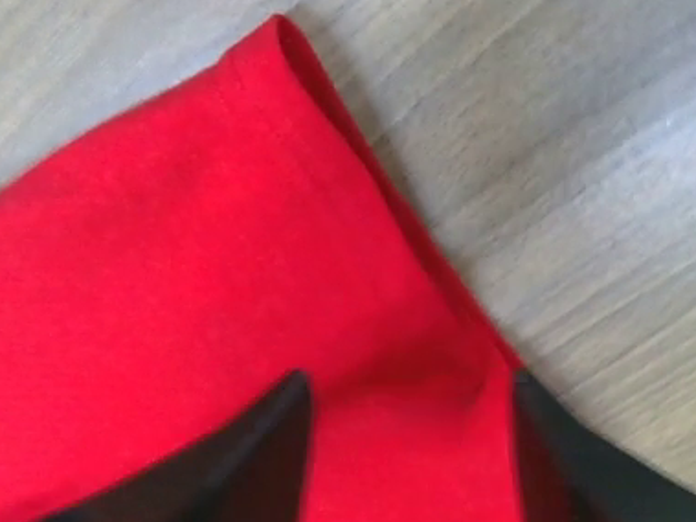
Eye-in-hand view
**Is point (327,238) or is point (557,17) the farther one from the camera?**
point (327,238)

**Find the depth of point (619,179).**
18.6 cm

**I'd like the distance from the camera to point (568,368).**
20.9 cm

